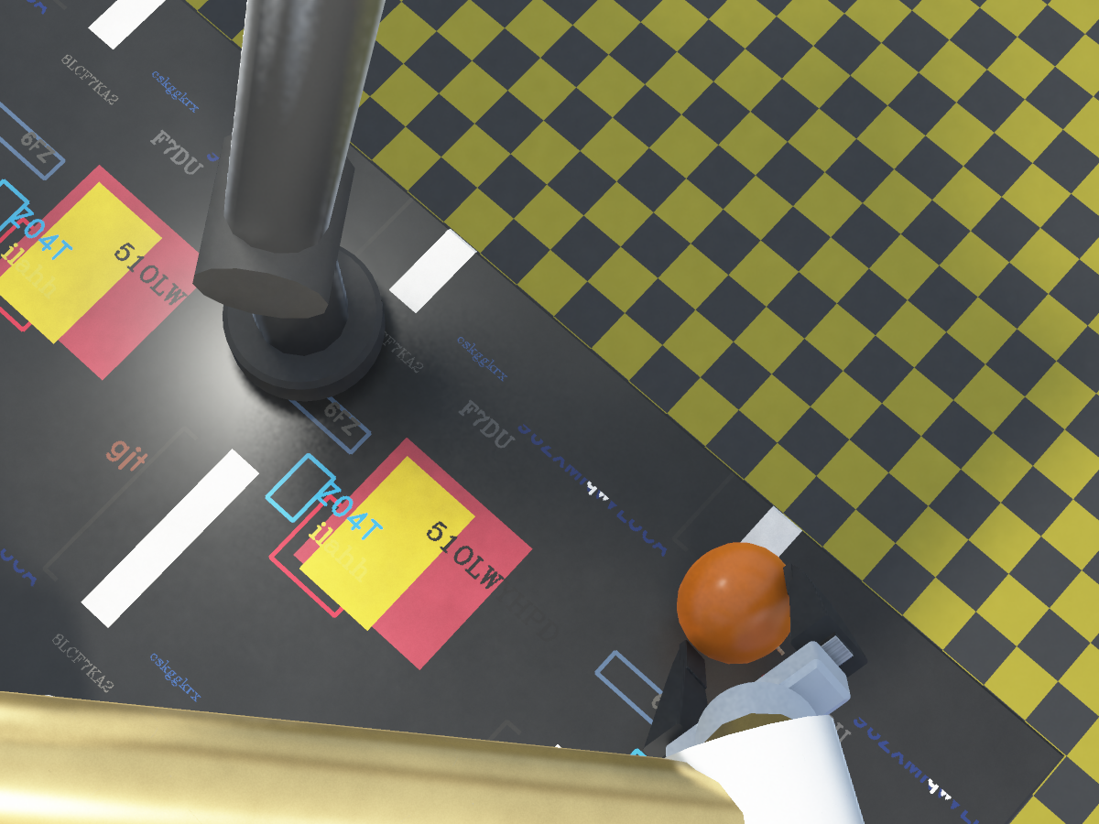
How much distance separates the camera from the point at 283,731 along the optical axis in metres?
1.014

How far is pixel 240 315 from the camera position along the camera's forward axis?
4.849 feet

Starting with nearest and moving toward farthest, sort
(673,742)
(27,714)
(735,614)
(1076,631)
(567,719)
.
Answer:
(27,714) → (673,742) → (735,614) → (567,719) → (1076,631)

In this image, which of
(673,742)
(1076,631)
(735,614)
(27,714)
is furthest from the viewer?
(1076,631)

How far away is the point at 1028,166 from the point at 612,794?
152.7 centimetres

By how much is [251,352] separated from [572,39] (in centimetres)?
108.5

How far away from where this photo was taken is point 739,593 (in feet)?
4.384

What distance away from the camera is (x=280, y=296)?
131.3 centimetres

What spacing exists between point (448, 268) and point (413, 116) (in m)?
0.942

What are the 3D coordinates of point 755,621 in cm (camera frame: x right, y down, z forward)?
(12.5, 12.7, 133.7)

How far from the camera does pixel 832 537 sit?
229.9 cm

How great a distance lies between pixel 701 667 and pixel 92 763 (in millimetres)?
494

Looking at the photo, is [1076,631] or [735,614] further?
[1076,631]

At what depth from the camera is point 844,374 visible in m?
2.351

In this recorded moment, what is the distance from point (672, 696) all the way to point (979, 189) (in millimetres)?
1246

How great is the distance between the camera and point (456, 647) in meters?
1.449

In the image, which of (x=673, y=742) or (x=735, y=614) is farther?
(x=735, y=614)

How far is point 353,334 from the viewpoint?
4.836 feet

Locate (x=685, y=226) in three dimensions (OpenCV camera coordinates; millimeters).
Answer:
(149, -203, 2399)

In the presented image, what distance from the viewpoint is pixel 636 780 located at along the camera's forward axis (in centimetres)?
106.1

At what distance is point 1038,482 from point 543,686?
1.023 m

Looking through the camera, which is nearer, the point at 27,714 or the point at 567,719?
the point at 27,714

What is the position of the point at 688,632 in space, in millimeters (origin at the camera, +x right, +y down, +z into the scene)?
(86, 137, 1361)
